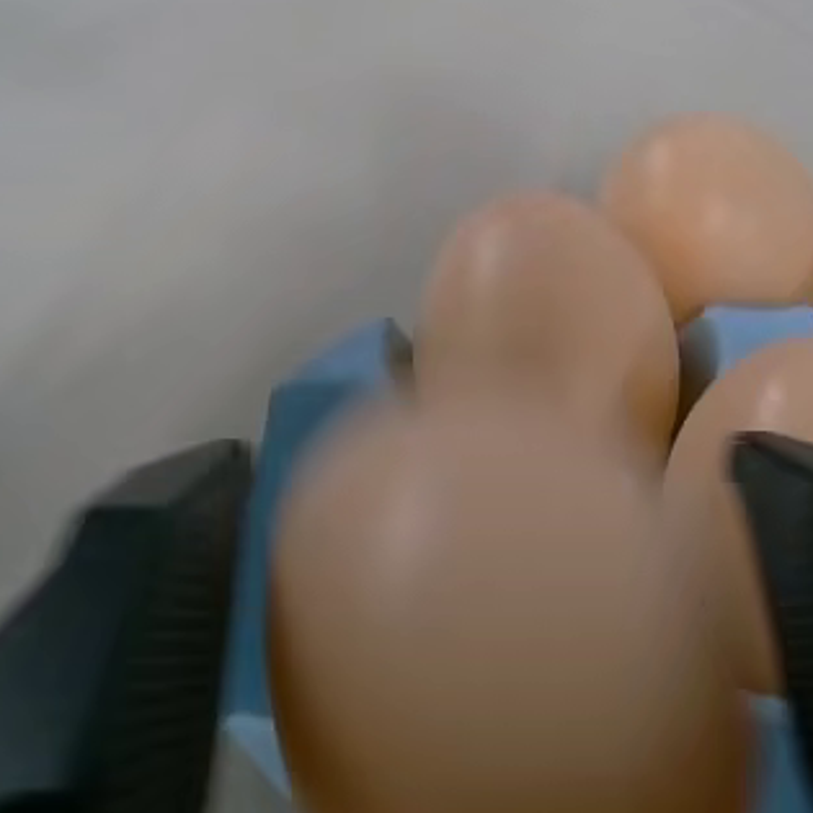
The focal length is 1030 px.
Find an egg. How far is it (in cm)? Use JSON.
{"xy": [718, 205], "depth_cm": 16.5}
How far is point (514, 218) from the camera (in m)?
0.155
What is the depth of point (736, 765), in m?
0.081
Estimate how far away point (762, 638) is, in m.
0.111
